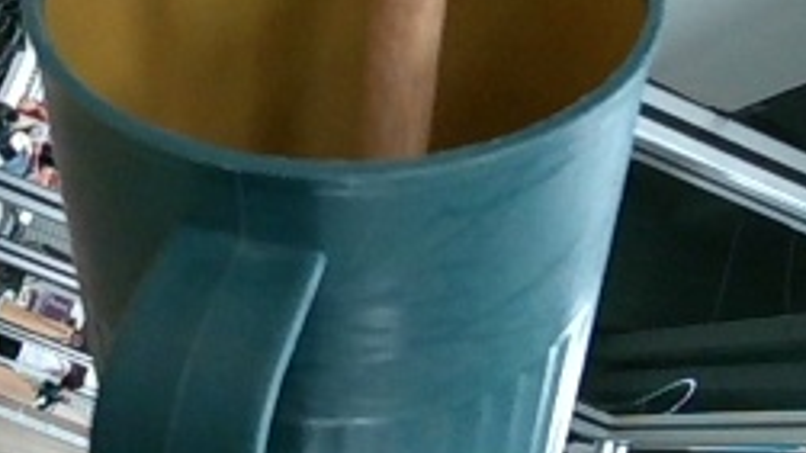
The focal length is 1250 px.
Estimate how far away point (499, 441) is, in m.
0.159
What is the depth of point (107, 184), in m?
0.142
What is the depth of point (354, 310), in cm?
13.5
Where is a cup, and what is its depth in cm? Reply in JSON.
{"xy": [335, 326], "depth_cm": 13.6}
